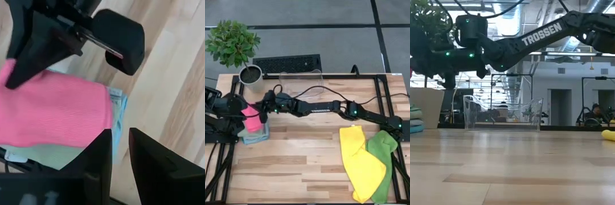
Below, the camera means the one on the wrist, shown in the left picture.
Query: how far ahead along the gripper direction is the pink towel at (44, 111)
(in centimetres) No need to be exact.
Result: 8 cm
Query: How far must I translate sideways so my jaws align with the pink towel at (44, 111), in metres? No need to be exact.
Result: 0.07 m left
